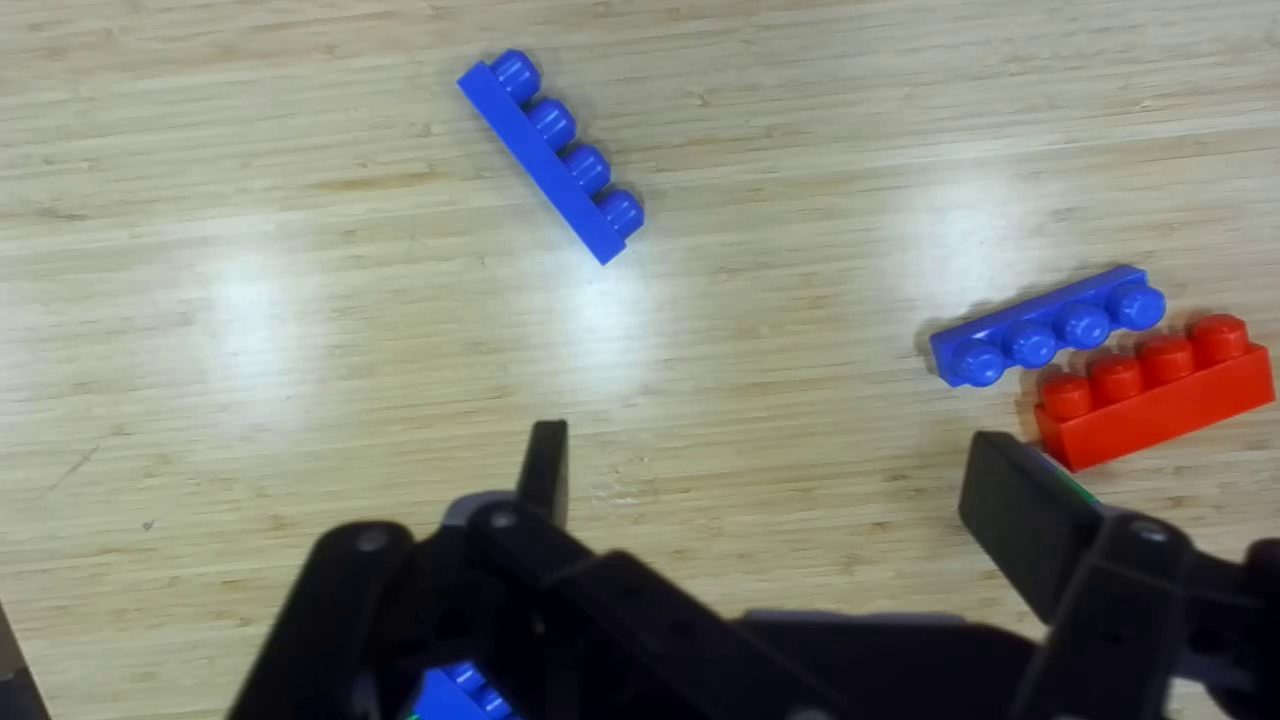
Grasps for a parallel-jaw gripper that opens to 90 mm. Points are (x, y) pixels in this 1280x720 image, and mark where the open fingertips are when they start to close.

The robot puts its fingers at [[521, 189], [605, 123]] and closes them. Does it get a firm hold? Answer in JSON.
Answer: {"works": true}

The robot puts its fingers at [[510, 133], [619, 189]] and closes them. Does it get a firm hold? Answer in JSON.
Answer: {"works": false, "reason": "too_narrow"}

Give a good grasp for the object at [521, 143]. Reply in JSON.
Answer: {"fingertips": [[521, 186], [599, 122]]}

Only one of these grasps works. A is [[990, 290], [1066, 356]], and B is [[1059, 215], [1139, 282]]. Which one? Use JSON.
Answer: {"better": "A", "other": "finger_hits_object"}

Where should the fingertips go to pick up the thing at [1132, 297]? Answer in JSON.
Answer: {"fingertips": [[1027, 381], [1041, 262]]}

